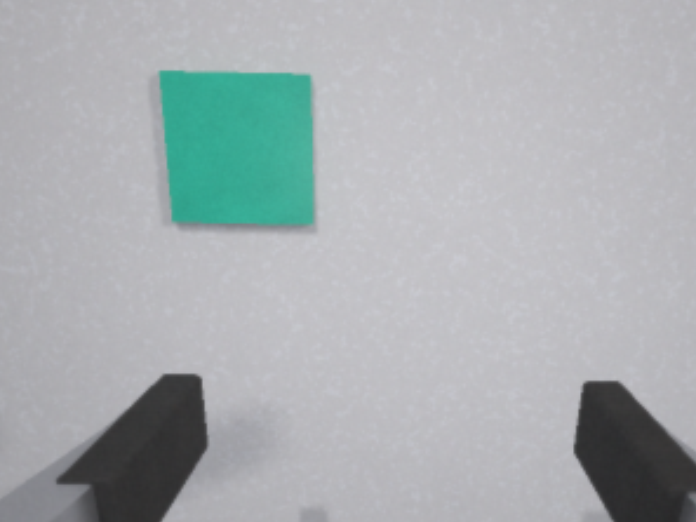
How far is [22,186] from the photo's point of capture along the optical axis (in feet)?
0.602

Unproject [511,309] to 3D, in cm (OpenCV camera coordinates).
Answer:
(5.8, 1.7, 17.3)

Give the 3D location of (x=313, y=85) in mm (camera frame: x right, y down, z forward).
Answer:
(-10, -56, 167)

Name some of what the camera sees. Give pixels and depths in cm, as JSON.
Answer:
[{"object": "tile", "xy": [238, 146], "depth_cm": 17.0}]

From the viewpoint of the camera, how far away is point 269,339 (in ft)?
0.605

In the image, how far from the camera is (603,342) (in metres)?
0.171

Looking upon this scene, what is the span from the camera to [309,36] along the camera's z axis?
0.541 feet

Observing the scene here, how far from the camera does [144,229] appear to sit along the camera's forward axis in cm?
18.2

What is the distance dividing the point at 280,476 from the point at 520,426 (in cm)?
9.5

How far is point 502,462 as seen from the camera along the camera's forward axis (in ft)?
0.602

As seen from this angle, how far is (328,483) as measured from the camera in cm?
19.3

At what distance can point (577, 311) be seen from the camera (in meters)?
0.171
